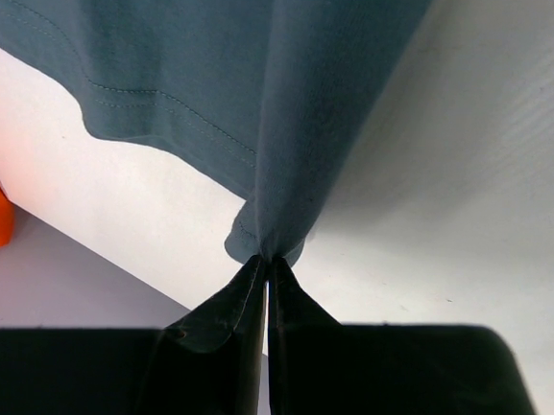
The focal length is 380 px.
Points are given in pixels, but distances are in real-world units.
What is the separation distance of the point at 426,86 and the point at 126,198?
17.7 centimetres

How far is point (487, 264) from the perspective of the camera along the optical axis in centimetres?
13.2

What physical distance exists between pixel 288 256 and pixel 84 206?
17.4 centimetres

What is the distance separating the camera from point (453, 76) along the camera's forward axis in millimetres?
93

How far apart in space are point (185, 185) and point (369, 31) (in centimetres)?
11.7

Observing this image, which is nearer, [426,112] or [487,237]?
[426,112]

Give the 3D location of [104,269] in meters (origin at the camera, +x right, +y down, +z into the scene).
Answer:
(-0.167, 0.060, 0.361)

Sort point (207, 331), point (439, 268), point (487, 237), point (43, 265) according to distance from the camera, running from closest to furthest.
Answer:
point (207, 331) → point (487, 237) → point (439, 268) → point (43, 265)

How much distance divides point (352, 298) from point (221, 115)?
0.11 m

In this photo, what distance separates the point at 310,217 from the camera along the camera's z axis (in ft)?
0.45

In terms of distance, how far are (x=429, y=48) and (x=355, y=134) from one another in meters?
0.03

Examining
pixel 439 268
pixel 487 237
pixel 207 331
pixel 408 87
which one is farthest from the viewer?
pixel 439 268

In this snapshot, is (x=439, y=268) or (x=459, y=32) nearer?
(x=459, y=32)

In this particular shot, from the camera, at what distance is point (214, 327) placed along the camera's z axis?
79 millimetres

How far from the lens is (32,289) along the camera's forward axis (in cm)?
33.8

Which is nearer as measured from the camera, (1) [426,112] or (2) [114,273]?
(1) [426,112]

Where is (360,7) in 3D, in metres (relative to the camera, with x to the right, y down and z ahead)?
(0.019, -0.046, 0.086)

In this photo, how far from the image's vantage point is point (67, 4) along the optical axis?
4.88 inches

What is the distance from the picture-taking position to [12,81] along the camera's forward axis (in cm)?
18.2

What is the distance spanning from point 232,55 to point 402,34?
5.1cm

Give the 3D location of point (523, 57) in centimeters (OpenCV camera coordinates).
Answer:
(5.5, -3.4, 8.4)

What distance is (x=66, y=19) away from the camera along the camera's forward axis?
0.13 meters

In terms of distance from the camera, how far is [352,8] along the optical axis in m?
0.09
